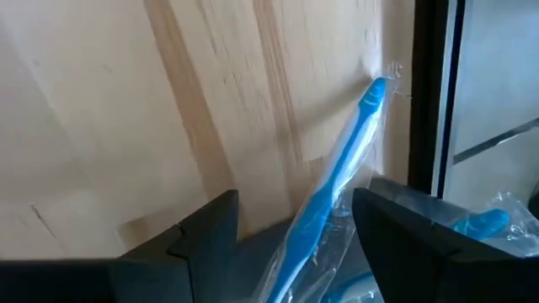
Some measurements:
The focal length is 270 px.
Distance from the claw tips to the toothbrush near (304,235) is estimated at 2 cm.
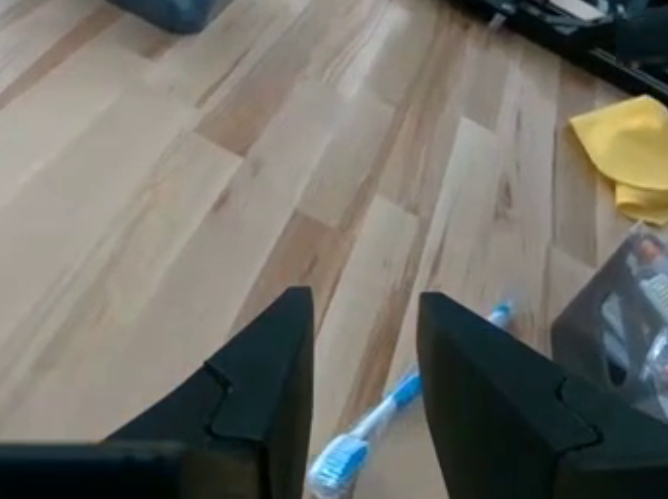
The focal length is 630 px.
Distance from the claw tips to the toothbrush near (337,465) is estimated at 21 cm.
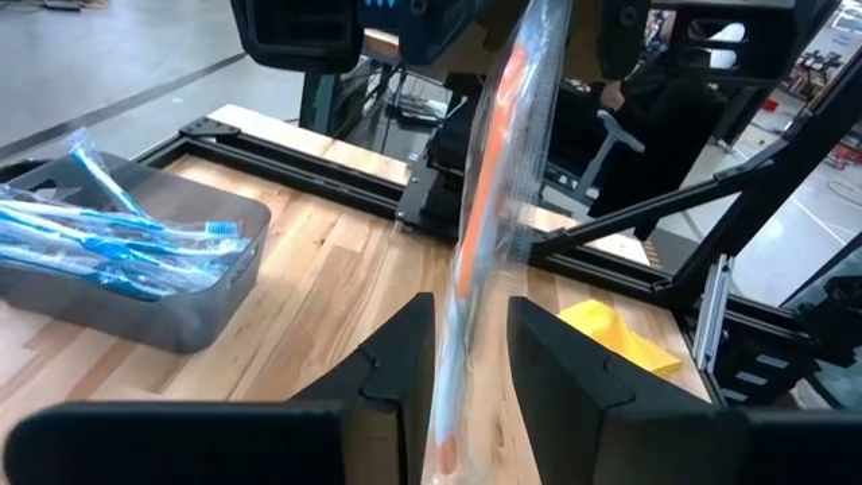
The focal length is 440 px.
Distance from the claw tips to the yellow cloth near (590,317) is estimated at 44 cm.
